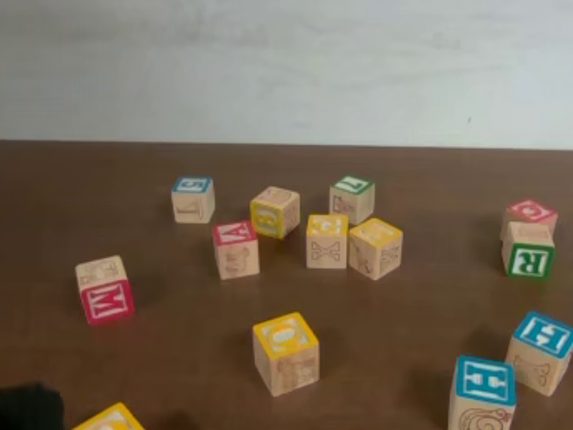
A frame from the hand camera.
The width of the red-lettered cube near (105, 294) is 1.2 inches.
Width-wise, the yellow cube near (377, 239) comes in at 1.5 inches.
